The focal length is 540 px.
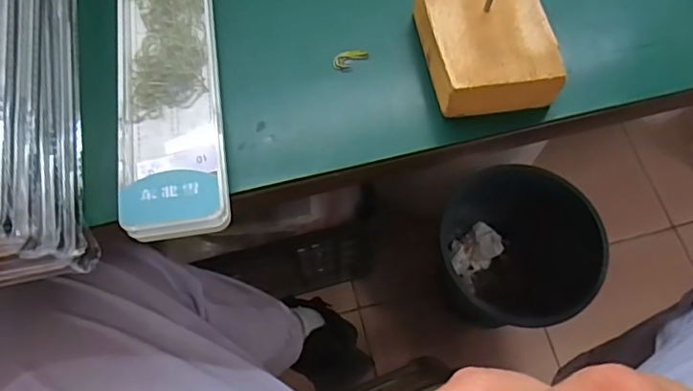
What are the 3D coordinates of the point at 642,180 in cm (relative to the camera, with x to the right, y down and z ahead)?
(56.8, -2.8, 103.3)

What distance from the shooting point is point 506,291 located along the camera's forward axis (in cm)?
96.0

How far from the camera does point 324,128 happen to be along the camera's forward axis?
0.331 m

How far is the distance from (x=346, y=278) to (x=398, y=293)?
0.325ft

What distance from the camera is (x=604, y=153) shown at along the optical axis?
1.037 m

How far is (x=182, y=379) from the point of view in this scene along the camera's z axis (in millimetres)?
375

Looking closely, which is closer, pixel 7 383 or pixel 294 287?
pixel 7 383

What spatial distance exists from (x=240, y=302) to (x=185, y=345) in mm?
195

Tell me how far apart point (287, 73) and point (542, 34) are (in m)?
0.155

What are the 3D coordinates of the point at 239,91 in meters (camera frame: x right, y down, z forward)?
(-0.067, -0.065, 0.337)

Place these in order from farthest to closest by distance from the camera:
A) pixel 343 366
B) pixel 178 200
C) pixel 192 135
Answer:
1. pixel 343 366
2. pixel 192 135
3. pixel 178 200

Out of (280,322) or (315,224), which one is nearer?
(280,322)

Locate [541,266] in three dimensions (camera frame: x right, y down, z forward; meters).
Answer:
(0.327, 0.120, 0.906)

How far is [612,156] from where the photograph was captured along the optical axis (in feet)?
3.408

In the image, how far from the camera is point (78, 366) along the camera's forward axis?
364mm

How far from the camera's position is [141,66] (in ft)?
1.102

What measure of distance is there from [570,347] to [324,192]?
0.526 m

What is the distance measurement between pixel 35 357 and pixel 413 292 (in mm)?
697

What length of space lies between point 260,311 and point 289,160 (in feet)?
1.109

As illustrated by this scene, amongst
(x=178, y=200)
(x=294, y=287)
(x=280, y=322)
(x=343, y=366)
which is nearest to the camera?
(x=178, y=200)

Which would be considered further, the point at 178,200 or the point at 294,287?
the point at 294,287

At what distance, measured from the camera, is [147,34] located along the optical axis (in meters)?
0.348

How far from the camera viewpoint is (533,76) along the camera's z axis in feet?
0.990
